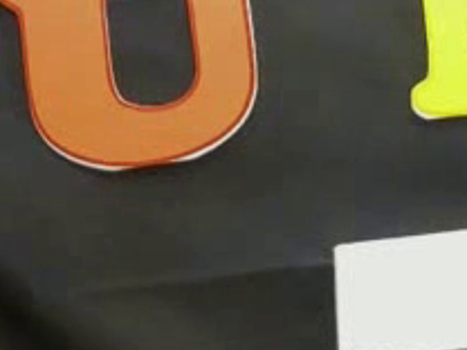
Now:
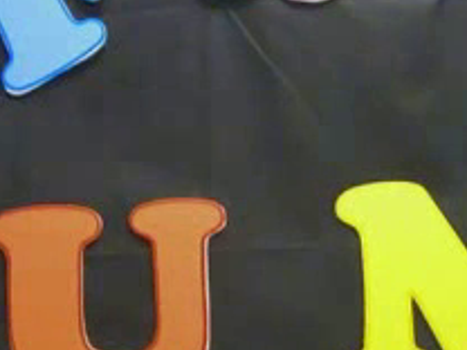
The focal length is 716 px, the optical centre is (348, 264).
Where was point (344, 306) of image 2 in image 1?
[404, 30]
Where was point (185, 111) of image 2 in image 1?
out of view
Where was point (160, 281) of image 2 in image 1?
[196, 19]
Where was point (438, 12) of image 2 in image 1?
out of view
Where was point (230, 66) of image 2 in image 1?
out of view
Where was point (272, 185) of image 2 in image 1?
out of view
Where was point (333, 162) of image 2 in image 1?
out of view
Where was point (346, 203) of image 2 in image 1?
out of view
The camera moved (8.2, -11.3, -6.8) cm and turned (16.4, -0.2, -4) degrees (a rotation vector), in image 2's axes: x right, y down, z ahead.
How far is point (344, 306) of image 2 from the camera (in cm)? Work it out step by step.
Match in image 1: (404, 30)
Lens distortion: too large to triangulate
Depth by eye: about 87.0 cm
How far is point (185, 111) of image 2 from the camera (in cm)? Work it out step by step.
Match in image 1: out of view, so can't triangulate
Depth by eye: about 86.8 cm
